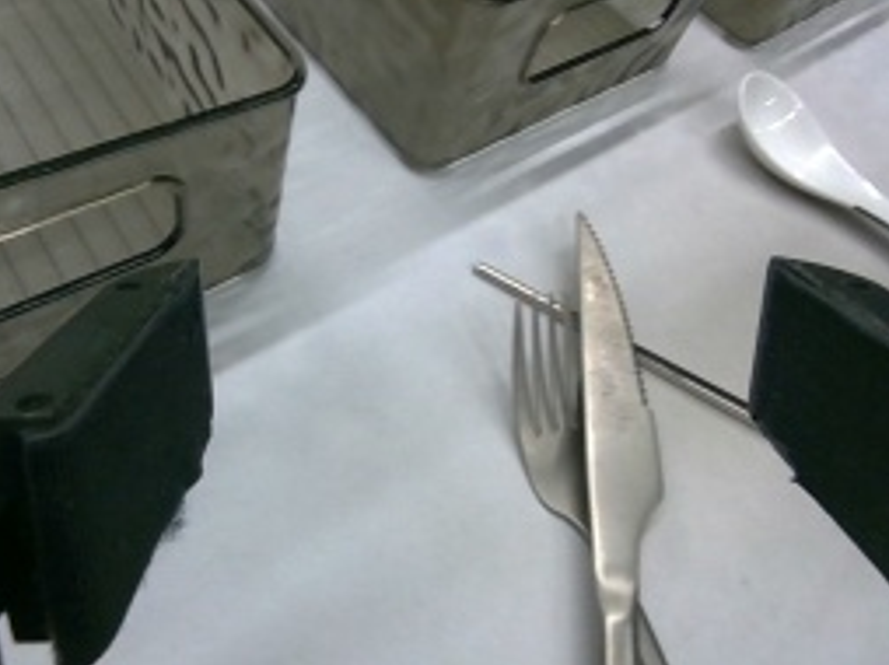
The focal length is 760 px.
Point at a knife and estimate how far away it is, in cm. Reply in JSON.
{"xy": [621, 446], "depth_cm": 21.3}
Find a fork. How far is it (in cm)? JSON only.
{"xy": [544, 376], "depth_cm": 23.0}
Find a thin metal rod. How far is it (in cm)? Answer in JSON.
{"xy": [705, 390], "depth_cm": 24.4}
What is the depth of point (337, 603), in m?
0.184
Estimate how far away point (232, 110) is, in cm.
16.8
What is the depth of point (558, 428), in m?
0.219
